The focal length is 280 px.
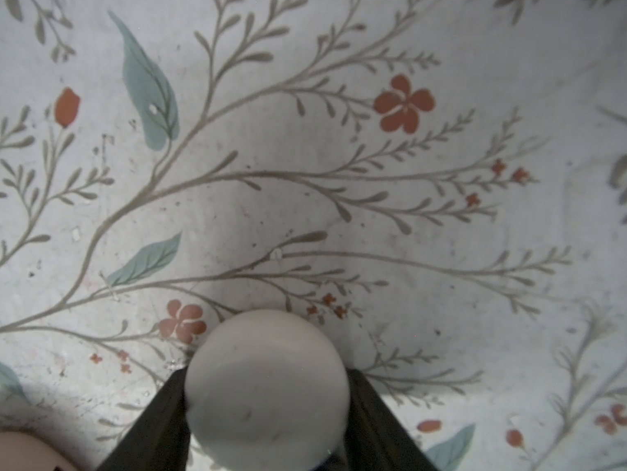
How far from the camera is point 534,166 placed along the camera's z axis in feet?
0.29

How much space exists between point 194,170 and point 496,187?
8.9 cm

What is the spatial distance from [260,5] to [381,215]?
0.06m

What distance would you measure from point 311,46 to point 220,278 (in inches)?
2.67

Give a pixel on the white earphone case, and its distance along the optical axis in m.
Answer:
(268,390), 0.074 m

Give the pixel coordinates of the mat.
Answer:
(271, 177)

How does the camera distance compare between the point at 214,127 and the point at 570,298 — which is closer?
the point at 214,127

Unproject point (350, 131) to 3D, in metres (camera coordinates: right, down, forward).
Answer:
(0.010, -0.027, 0.080)

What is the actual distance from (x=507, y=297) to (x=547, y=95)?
2.20 inches

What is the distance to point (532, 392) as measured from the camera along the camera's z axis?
0.367ft

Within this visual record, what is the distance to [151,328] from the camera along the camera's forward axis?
0.09 metres

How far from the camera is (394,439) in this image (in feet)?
0.23

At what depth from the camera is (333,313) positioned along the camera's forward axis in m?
0.09

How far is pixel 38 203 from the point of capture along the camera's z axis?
2.83 inches

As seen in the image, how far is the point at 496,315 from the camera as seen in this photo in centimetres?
10.2

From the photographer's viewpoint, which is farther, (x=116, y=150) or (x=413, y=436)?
(x=413, y=436)

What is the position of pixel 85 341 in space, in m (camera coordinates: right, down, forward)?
(-0.079, 0.035, 0.086)

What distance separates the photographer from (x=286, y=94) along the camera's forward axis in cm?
7.5
